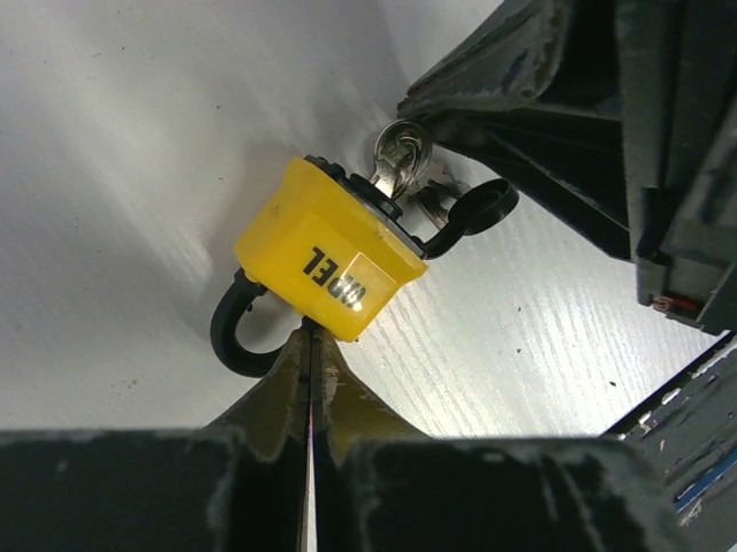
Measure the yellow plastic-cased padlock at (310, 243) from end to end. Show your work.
Real size ≈ 4.4 cm
Edge pixels: (264, 207), (385, 304)
Apparent size = √((385 − 264)² + (304 − 207)²) = 155 px
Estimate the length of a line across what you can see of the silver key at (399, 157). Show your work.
Real size ≈ 1.7 cm
Edge pixels: (376, 140), (421, 174)
Apparent size = √((421 − 376)² + (174 − 140)²) = 56 px
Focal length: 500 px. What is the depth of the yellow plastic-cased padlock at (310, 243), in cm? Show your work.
Depth = focal length × real size ÷ apparent size = 500 × 4.4 ÷ 155 = 14.2 cm
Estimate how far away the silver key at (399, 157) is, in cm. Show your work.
Depth = focal length × real size ÷ apparent size = 500 × 1.7 ÷ 56 = 15.2 cm
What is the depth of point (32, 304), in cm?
14.0
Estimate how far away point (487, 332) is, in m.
0.190
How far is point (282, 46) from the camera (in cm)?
14.6
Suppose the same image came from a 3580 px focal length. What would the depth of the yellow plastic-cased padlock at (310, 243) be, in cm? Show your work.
Depth = focal length × real size ÷ apparent size = 3580 × 4.4 ÷ 155 = 101.6 cm
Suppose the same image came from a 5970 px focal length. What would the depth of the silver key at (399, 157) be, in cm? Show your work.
Depth = focal length × real size ÷ apparent size = 5970 × 1.7 ÷ 56 = 181.2 cm
